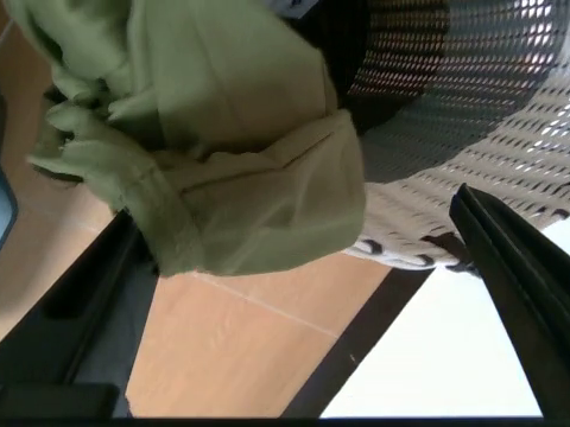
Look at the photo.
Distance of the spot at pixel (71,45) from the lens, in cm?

14.1 cm

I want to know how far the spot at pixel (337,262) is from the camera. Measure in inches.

30.8 in

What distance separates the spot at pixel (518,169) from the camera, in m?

0.344 m

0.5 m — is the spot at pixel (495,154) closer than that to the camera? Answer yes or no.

yes

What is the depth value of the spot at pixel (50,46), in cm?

14.7 cm

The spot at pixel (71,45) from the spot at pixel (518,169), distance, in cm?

35.1 cm

